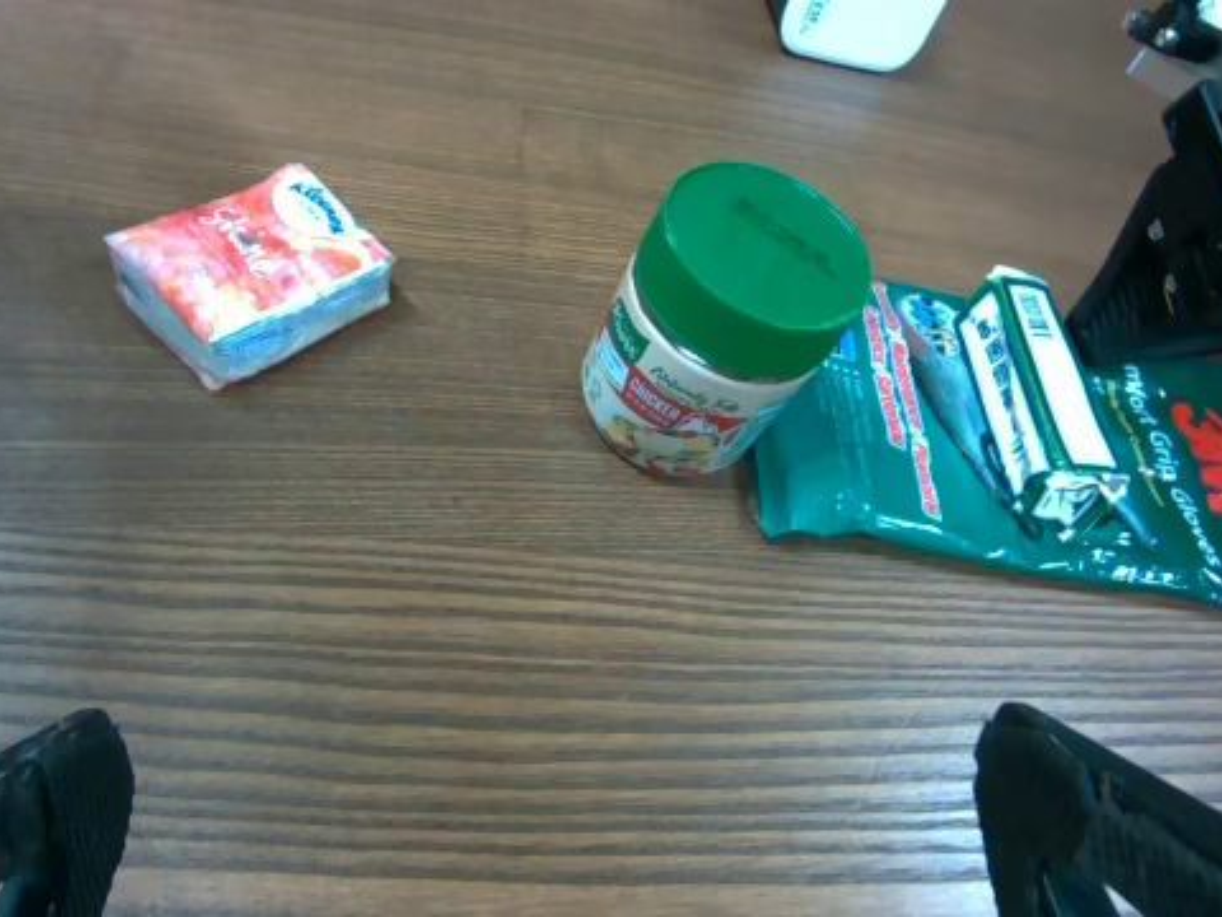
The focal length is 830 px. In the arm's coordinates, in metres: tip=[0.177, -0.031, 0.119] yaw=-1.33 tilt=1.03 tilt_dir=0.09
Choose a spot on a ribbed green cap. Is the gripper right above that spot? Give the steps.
Ribbed green cap: at (749, 263)
Spot straight below the gripper: (417, 867)
Offset right in the image ≈ 0.069 m
Offset up in the image ≈ 0.146 m
Image right, in the arm's axes = (cos(yaw), sin(yaw)) = (cos(-1.33), sin(-1.33)) = (0.238, -0.971)
Image up, in the arm's axes = (-sin(yaw), cos(yaw)) = (0.971, 0.238)
Move = offset right × image right + offset up × image up = 0.069 × (0.238, -0.971) + 0.146 × (0.971, 0.238) = (0.158, -0.032) m
New position = tip + move = (0.177, -0.031) + (0.158, -0.032) = (0.335, -0.063) m
Length of the move = √(0.158² + (-0.032)²) = 0.161 m
Lined up (within 0.02 m)? 0.161 ≥ 0.02, so no
